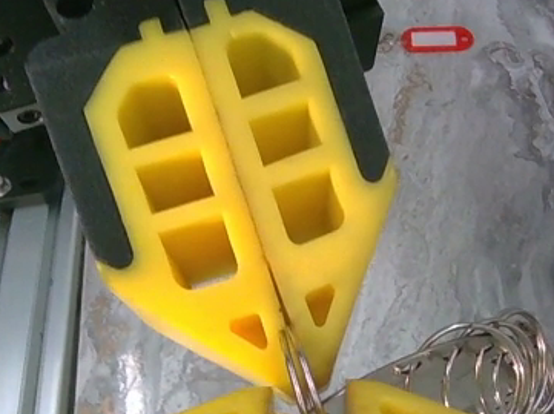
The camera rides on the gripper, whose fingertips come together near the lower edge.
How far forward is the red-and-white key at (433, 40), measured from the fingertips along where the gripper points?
About 346 millimetres.
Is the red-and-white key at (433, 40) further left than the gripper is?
No.
